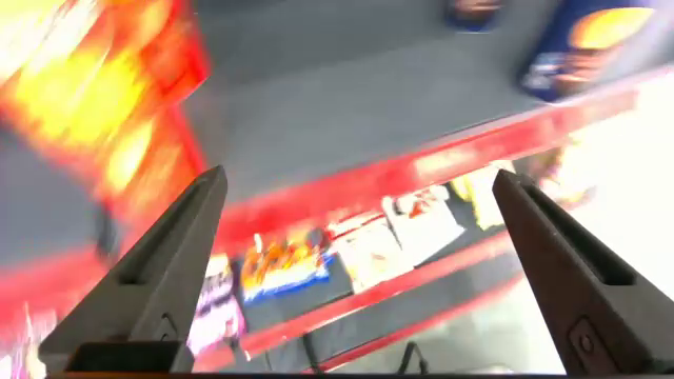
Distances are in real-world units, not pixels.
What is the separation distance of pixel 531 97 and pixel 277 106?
25.5 cm

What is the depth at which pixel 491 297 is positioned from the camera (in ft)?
3.557

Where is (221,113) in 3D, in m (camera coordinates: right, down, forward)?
(-0.112, -0.081, 0.327)

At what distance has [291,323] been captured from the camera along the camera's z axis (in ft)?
2.070

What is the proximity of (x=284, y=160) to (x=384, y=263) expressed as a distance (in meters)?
0.428

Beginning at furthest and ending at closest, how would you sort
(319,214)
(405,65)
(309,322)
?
(309,322) → (405,65) → (319,214)

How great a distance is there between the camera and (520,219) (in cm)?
10.9

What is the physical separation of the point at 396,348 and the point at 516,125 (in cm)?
88.4

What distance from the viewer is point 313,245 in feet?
2.191

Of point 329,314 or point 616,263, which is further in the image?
point 329,314

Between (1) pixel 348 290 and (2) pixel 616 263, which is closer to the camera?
(2) pixel 616 263

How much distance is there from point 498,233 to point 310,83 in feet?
1.869

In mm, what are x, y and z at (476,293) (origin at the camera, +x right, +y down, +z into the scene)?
(436, 302, 1085)

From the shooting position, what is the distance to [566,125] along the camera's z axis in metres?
0.348

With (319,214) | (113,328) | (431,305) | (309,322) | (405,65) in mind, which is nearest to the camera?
(113,328)

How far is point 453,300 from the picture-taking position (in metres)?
1.067

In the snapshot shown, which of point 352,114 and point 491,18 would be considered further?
point 491,18

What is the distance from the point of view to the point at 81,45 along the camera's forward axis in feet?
0.474

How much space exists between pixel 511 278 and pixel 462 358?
300 mm

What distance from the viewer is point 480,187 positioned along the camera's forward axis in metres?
0.762

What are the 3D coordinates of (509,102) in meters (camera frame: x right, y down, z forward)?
(0.169, -0.095, 0.339)

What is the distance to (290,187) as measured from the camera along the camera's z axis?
28.0 centimetres
